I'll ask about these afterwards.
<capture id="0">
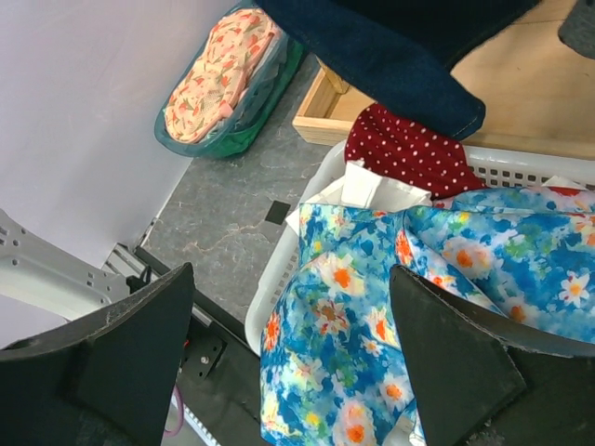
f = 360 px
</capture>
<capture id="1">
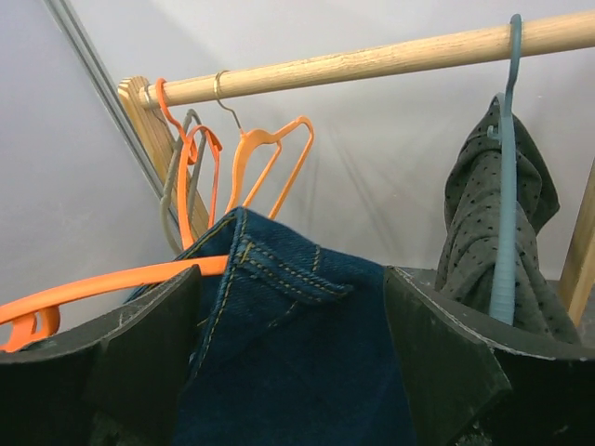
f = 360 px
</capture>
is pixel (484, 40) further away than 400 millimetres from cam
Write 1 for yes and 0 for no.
0
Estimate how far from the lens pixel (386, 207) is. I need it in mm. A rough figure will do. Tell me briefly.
Its depth is about 801 millimetres.
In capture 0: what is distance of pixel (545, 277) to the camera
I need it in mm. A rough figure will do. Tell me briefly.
That's 228 millimetres.
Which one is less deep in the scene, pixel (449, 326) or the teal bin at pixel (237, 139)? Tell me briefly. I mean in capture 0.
Pixel (449, 326).
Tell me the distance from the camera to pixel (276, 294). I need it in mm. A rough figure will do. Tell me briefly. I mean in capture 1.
I'd estimate 154 millimetres.
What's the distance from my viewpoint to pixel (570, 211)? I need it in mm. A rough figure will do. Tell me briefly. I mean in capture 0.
263 millimetres or so.
